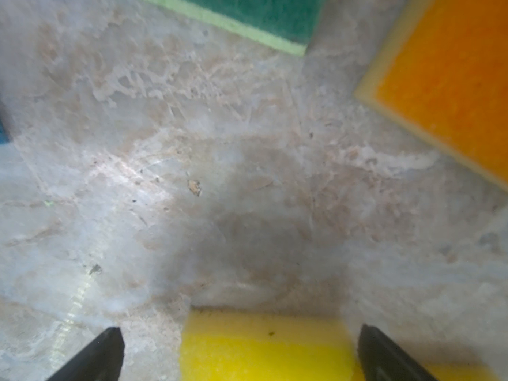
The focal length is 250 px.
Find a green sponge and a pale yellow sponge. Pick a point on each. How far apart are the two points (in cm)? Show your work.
Green sponge: at (270, 12), depth ≈ 6.2 cm
Pale yellow sponge: at (267, 367), depth ≈ 9.8 cm
Gap across the image ≈ 10.7 cm
Depth gap = 9.8 - 6.2 = 3.6 cm
Straight-line distance = √(gap across the image² + depth gap²) = √(10.7² + 3.6²) = 11.3 cm
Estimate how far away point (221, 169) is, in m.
0.093
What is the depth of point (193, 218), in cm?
10.0
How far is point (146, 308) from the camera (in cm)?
11.6
